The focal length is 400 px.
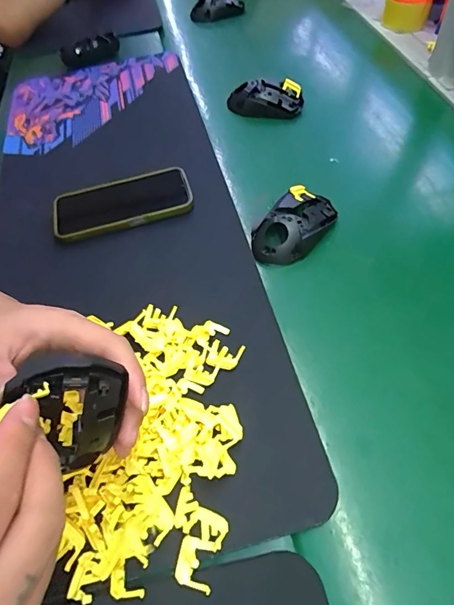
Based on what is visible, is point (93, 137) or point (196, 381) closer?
point (196, 381)

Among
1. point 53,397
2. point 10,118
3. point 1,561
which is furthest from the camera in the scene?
point 10,118

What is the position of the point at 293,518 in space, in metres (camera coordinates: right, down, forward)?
(0.048, 0.157, 0.292)

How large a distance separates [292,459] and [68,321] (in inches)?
7.83

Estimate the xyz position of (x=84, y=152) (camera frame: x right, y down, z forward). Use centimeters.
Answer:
(-20.8, -22.0, 58.7)

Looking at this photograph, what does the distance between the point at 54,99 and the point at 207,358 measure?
0.58 m

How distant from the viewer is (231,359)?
1.186ft

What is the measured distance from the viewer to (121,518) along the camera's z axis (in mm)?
295

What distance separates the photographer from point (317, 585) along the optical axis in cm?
26.7

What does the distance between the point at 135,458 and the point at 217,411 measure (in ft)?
0.24

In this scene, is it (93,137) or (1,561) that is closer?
(1,561)

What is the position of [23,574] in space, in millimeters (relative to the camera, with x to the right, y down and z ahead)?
(-74, 98, 145)

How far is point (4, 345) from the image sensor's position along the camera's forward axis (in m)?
0.25

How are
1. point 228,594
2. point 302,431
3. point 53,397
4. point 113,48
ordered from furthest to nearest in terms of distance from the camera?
point 113,48, point 302,431, point 228,594, point 53,397

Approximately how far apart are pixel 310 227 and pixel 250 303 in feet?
0.35

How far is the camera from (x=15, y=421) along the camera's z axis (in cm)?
16.9

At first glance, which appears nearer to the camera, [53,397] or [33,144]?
[53,397]

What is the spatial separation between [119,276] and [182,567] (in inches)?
12.42

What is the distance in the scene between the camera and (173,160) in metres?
0.54

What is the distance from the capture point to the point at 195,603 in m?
0.27

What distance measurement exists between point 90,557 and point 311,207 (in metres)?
0.38

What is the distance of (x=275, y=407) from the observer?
341mm

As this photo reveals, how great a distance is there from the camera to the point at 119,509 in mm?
296
